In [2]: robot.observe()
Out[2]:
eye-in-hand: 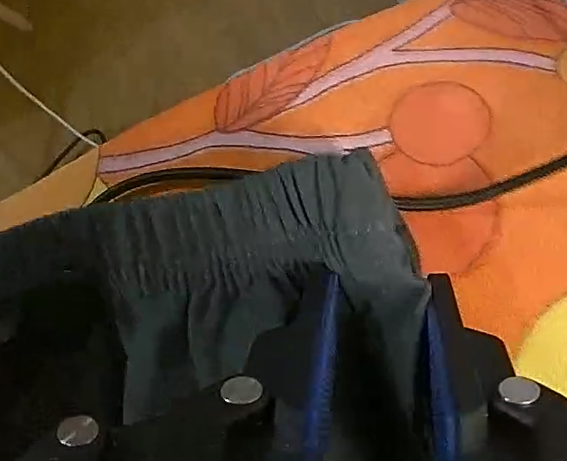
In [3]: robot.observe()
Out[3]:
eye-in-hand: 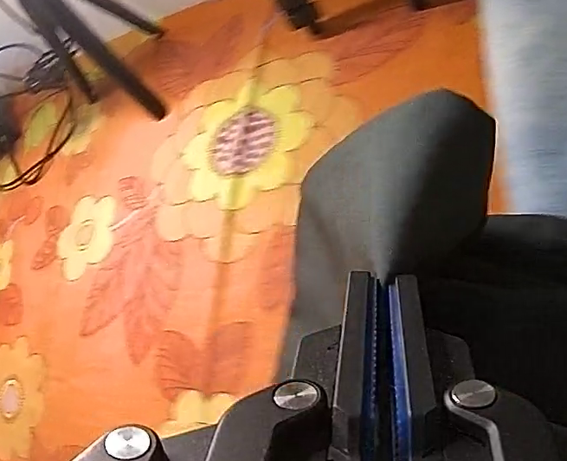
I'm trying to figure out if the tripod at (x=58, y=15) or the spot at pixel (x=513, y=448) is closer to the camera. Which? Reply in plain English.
Measured from the camera, the closer of the tripod at (x=58, y=15) and the spot at pixel (x=513, y=448) is the spot at pixel (x=513, y=448).
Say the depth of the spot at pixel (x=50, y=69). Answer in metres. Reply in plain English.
The distance between the camera and the spot at pixel (x=50, y=69) comes out to 0.543 m.
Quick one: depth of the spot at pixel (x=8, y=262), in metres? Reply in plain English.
In camera coordinates, the spot at pixel (x=8, y=262) has a depth of 0.461 m.
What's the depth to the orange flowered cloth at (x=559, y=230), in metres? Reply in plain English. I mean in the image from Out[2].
The orange flowered cloth at (x=559, y=230) lies at roughly 0.125 m from the camera.
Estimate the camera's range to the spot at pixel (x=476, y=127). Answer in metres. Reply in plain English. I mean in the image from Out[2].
Relative to the camera, the spot at pixel (x=476, y=127) sits at a depth of 0.148 m.
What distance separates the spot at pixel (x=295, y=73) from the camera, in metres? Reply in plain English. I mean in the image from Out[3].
The distance between the lens and the spot at pixel (x=295, y=73) is 0.366 m.
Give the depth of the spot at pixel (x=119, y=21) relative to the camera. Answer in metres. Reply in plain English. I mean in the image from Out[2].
Looking through the camera, the spot at pixel (x=119, y=21) is about 0.798 m away.
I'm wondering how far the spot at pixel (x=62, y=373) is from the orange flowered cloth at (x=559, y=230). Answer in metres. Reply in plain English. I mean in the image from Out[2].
The orange flowered cloth at (x=559, y=230) and the spot at pixel (x=62, y=373) sit about 0.137 m from each other.
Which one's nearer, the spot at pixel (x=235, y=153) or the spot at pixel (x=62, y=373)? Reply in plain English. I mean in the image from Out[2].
The spot at pixel (x=235, y=153) and the spot at pixel (x=62, y=373) differ in depth, and the closer of them is the spot at pixel (x=62, y=373).
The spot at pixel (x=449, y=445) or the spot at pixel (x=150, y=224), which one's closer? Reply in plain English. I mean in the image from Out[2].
In the comparison between the spot at pixel (x=150, y=224) and the spot at pixel (x=449, y=445), the closer to the camera is the spot at pixel (x=449, y=445).
